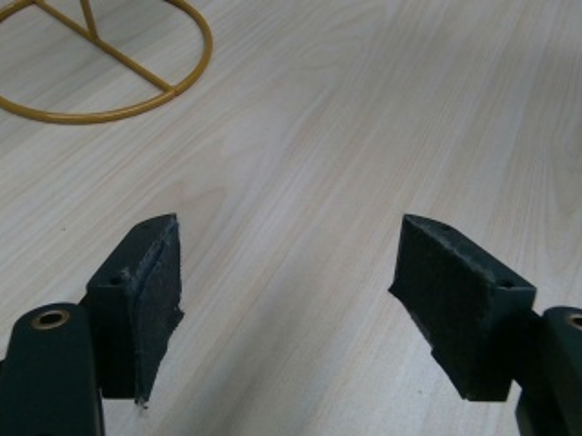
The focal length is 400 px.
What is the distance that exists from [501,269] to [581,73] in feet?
1.099

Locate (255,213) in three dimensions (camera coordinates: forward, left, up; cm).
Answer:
(20.7, 1.9, 0.2)

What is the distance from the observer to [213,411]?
0.152 metres

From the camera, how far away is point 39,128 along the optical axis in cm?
21.7

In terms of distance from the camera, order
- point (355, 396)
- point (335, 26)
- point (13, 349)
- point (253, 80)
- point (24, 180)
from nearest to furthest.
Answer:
point (13, 349) < point (355, 396) < point (24, 180) < point (253, 80) < point (335, 26)

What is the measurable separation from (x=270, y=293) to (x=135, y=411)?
74 millimetres

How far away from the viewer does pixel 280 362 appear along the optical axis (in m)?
0.167

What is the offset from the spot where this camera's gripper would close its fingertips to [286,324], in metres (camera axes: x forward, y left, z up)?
(0.064, 0.002, -0.041)

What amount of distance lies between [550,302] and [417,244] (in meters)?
0.149

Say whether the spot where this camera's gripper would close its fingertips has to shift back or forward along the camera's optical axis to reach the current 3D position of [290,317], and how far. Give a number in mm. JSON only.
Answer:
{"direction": "forward", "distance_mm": 66}

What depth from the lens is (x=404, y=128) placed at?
0.263m

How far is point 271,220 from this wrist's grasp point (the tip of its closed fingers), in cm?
9.4

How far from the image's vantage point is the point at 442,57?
1.038 feet

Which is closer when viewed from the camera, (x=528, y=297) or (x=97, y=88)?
(x=528, y=297)

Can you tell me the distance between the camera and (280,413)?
15.6 centimetres

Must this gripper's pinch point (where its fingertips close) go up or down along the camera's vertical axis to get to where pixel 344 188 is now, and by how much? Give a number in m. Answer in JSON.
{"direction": "up", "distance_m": 0.023}

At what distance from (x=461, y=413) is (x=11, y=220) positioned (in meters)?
0.223

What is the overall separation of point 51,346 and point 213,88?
228 mm

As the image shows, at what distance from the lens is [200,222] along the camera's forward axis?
0.199 metres

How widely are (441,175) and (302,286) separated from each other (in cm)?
11.5

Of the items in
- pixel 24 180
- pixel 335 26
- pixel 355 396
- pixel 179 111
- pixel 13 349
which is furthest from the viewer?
pixel 335 26

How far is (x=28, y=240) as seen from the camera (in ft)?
0.584

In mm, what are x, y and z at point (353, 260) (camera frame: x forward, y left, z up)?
(201, -31, -21)

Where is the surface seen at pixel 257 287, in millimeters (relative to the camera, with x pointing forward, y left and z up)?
(185, 16, -33)

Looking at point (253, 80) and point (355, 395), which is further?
point (253, 80)

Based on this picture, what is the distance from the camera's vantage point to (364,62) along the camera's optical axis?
297 millimetres

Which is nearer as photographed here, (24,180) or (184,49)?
(24,180)
